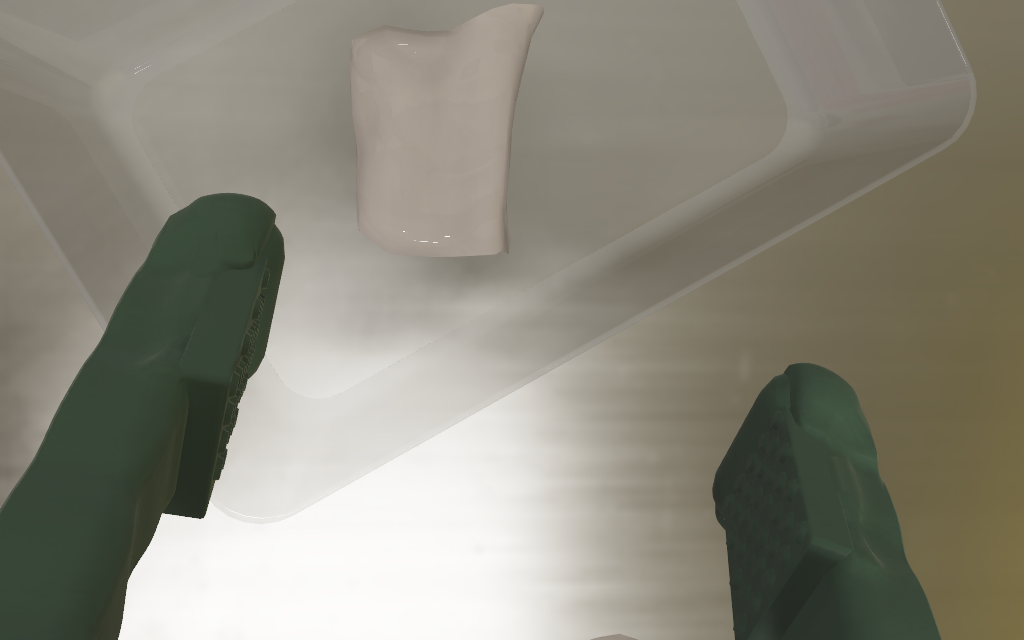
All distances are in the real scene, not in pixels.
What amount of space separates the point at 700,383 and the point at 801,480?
0.397ft

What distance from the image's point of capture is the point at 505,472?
230 millimetres

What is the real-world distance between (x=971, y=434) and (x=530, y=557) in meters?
0.127

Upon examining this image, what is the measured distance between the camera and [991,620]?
0.248 meters

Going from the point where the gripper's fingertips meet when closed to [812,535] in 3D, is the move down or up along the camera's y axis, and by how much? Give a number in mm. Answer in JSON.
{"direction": "down", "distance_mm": 18}

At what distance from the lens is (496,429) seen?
0.229 m

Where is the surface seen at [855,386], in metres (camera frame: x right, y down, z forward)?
(0.094, 0.018, 0.237)

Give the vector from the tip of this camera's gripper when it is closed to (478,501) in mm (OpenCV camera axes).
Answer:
(-9, 41, 94)

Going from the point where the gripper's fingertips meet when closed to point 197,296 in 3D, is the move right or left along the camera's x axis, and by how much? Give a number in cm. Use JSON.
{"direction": "left", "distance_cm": 3.9}

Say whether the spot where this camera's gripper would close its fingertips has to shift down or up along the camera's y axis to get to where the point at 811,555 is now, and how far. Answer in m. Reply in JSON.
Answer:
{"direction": "down", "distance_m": 0.021}

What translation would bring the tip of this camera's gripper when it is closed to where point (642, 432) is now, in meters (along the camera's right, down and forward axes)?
(0.035, 0.023, 0.097)

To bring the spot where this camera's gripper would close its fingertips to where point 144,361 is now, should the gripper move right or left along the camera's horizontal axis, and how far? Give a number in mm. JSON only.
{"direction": "left", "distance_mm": 40}

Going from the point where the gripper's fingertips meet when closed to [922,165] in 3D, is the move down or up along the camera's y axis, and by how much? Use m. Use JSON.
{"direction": "up", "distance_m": 0.049}

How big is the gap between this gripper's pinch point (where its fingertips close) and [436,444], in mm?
97

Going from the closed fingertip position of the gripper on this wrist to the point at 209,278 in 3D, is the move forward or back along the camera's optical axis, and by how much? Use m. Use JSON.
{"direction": "back", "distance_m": 0.026}

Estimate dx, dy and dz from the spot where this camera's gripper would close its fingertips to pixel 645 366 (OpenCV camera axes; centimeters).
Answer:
(3.5, 0.5, 9.5)

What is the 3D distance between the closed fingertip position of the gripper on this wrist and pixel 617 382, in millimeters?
99

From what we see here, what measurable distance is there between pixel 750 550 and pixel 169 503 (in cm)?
7.6

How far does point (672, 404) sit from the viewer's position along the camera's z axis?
233 mm

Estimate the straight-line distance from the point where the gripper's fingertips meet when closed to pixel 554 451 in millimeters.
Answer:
100
